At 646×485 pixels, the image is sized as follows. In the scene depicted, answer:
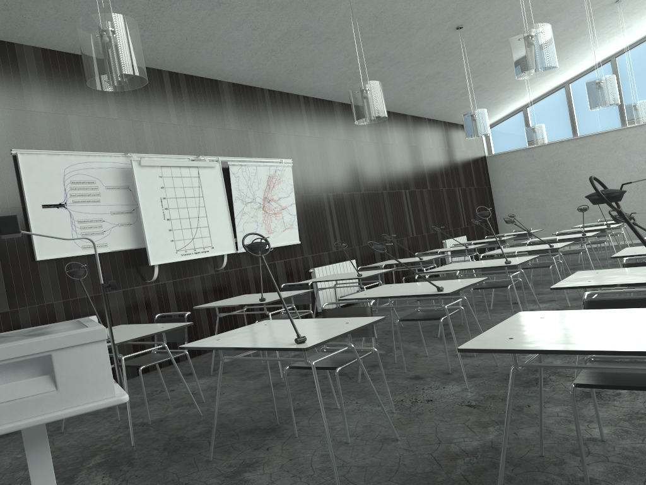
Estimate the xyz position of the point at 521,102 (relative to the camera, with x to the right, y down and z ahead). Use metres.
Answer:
(4.71, -3.32, 13.27)

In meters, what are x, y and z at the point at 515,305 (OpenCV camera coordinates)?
(2.27, 0.74, 6.58)

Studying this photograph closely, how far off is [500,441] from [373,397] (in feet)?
3.76

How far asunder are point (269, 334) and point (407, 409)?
1.09m

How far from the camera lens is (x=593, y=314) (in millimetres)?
2288

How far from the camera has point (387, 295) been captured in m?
3.94

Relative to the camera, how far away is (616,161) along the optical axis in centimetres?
1233

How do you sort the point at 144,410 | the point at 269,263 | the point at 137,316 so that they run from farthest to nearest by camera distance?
1. the point at 269,263
2. the point at 137,316
3. the point at 144,410

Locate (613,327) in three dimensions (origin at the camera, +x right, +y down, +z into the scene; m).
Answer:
(1.05, 0.31, 2.02)

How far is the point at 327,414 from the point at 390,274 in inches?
244

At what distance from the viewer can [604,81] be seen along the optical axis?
6997 mm

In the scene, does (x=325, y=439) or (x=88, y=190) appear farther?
(x=88, y=190)

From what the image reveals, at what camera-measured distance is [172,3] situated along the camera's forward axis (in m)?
5.43

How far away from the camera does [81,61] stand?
18.4ft

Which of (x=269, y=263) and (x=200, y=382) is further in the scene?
(x=269, y=263)

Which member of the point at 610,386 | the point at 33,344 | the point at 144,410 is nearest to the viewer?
the point at 33,344

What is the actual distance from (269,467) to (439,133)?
10207 mm

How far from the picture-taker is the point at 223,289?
6622mm

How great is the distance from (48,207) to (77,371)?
3613mm

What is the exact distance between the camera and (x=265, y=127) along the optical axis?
7.63 meters

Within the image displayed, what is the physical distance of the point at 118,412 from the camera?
163 inches

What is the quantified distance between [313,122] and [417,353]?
469cm

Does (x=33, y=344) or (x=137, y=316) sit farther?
(x=137, y=316)
